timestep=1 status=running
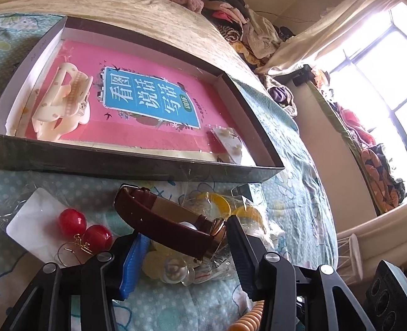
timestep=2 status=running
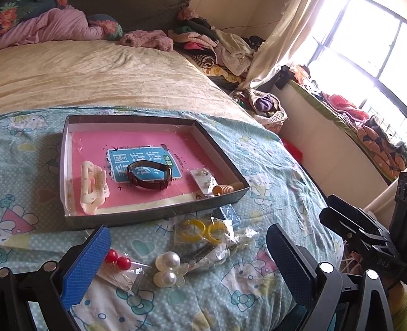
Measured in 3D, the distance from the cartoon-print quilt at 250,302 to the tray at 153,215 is 0.188 metres.
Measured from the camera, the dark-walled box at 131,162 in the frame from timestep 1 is 0.113 metres away.
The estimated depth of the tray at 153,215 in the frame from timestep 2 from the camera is 0.234 metres.
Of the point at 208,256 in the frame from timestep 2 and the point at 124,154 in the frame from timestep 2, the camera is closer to the point at 208,256 in the frame from timestep 2.
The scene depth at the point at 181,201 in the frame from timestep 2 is 0.298 metres.
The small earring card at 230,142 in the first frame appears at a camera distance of 0.237 metres.
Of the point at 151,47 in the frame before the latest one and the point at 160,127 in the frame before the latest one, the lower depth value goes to the point at 160,127 in the frame before the latest one.
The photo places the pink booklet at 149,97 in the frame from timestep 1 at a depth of 0.202 metres.
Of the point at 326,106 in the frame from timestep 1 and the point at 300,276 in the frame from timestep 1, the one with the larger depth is the point at 326,106 in the frame from timestep 1.
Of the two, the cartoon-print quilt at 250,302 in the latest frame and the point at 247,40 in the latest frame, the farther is the point at 247,40 in the latest frame.
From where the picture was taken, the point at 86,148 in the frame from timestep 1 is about 0.089 metres away.
